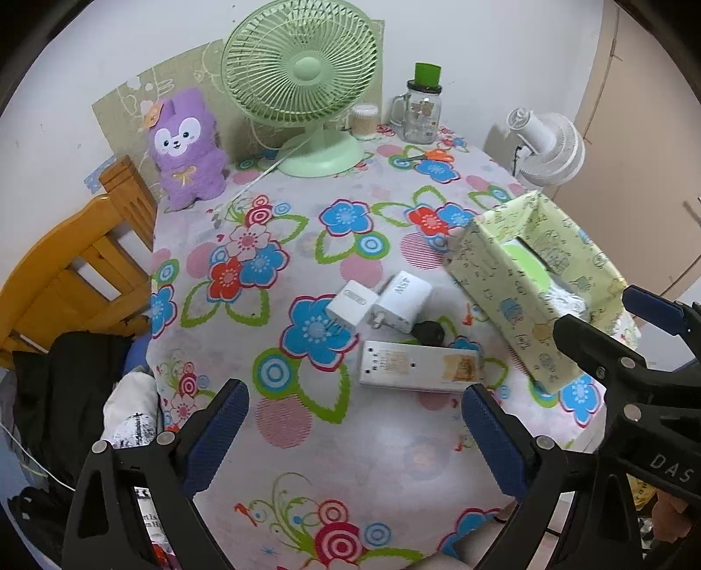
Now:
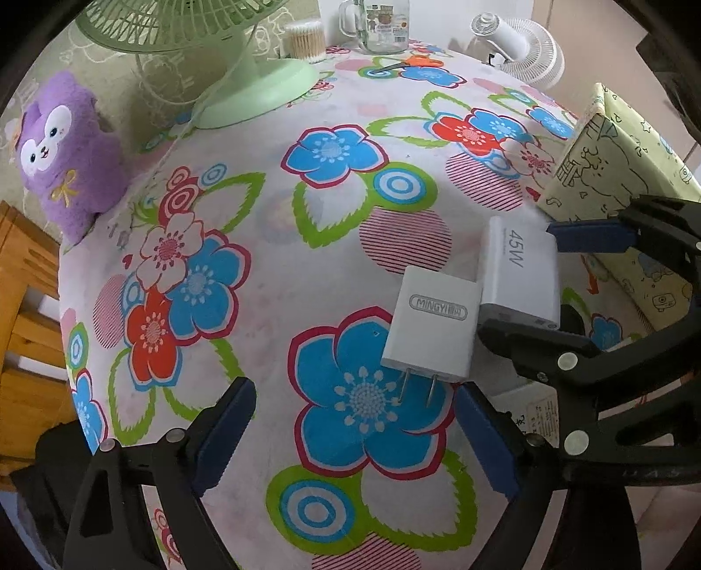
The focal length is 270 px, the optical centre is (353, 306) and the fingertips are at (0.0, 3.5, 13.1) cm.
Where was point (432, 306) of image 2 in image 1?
[352, 296]
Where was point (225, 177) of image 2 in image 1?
[288, 213]
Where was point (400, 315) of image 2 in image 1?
[338, 295]
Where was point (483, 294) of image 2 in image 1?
[378, 300]
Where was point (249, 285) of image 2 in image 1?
[285, 271]
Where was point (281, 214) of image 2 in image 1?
[309, 243]
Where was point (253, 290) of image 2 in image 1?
[286, 273]
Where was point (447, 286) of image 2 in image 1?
[363, 291]
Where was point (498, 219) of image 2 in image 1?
[403, 272]
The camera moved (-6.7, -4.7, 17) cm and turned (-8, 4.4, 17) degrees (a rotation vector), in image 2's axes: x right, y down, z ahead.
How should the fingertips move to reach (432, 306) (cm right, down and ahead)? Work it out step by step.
Same point in image 1: (352, 296)
Lens distortion: small
With the camera's turn undone = (352, 296) rotated by (8, -4.4, -17) degrees = (323, 262)
Disparity in x = 323 - 432 = -109 px
Pixels from centre = 323 - 353 = -30 px
Depth = (focal length * move right - pixels from centre * move ahead) / disparity = (270 * (-6.7) - (-30) * 17) / (-109) = (-1809 - (-510)) / (-109) = -1299 / (-109) = 11.9 cm
Right of the camera = (x - centre x) * depth / focal length = (432 - 353) * 11.9 / 270 = 3.5 cm
Down from the camera = (y - centre y) * depth / focal length = (306 - 306) * 11.9 / 270 = 0.0 cm
Offset = (right, down, depth) - fingertips = (3.5, 0.0, 11.9) - (0.0, 3.5, 13.1) = (3.5, -3.5, -1.2) cm
Is that point where the fingertips would close? no
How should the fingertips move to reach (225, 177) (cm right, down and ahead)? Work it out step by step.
Same point in image 1: (288, 213)
Lens distortion: too large to triangulate
Depth ≈ 19.0 cm
Right of the camera ≈ -10.8 cm
Down from the camera ≈ -10.9 cm
Offset = (right, down, depth) - fingertips = (-10.8, -10.9, 19.0) - (0.0, 3.5, 13.1) = (-10.8, -14.4, 5.9) cm
Is that point where the fingertips would close? no
